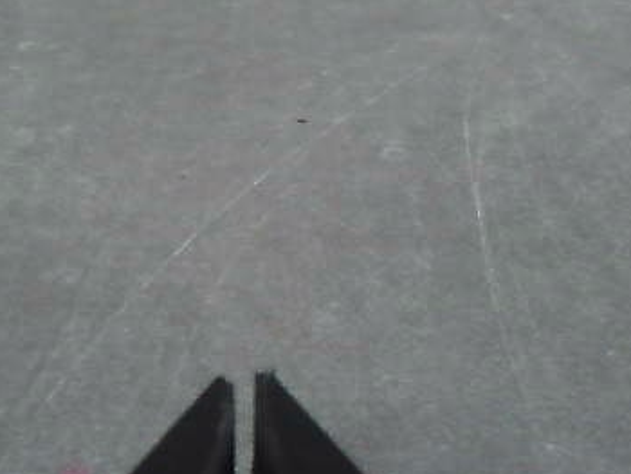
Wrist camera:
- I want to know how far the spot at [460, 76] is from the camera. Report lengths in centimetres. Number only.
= 52
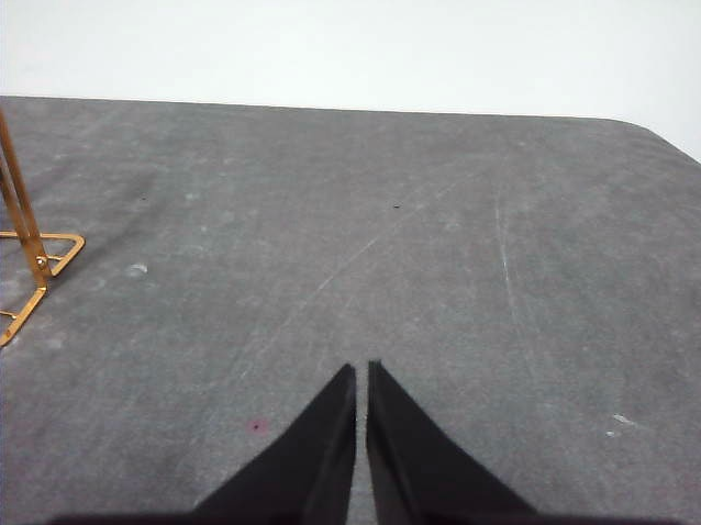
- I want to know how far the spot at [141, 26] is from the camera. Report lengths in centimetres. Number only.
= 62
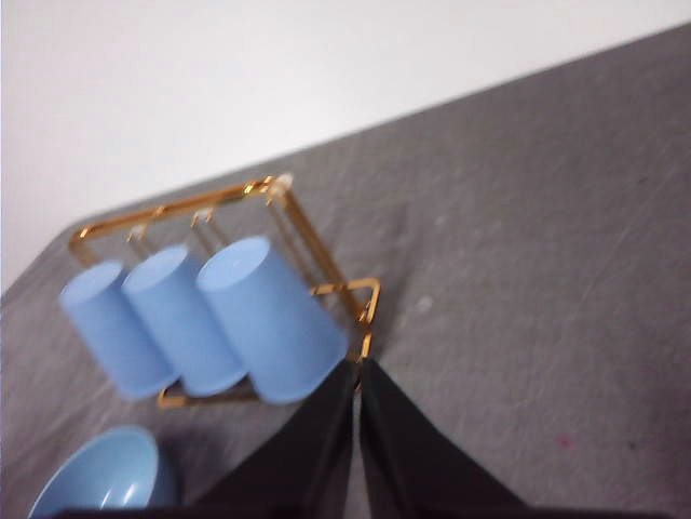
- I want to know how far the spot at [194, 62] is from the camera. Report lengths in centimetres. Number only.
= 74
